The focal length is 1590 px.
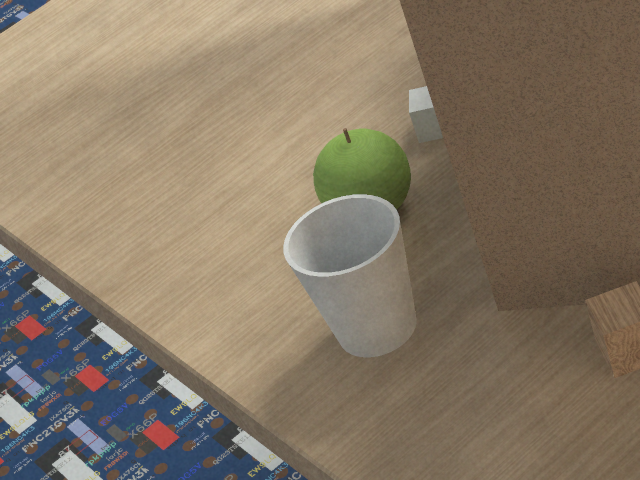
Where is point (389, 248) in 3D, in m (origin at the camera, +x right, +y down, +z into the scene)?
(0.038, 0.005, 0.877)

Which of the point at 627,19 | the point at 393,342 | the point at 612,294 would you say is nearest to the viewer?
the point at 627,19

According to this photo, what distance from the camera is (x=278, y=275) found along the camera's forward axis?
1.008 m

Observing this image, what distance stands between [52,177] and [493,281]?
1.326 feet

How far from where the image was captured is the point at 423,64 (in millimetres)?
813

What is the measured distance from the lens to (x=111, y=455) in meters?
2.204

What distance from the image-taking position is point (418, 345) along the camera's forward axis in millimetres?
921

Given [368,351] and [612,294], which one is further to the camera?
[368,351]

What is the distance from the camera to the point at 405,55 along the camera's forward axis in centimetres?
115.4

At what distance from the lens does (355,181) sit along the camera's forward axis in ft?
3.217

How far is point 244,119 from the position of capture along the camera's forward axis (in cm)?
115.4

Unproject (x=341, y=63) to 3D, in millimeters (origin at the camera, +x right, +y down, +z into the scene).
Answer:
(16, -130, 1171)

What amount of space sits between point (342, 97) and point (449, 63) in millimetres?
332

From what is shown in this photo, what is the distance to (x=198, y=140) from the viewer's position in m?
1.151

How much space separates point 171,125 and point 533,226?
388 mm

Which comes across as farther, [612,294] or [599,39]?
[612,294]

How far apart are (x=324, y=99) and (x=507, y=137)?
0.326 meters

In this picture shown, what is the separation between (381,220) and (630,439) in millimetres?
195

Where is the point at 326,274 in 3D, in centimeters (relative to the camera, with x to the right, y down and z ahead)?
(0.4, 1.9, 87.4)

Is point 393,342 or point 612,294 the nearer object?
point 612,294

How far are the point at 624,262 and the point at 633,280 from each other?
1.4cm

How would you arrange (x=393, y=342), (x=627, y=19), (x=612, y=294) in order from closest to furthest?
1. (x=627, y=19)
2. (x=612, y=294)
3. (x=393, y=342)

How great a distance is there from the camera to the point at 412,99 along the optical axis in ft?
3.487
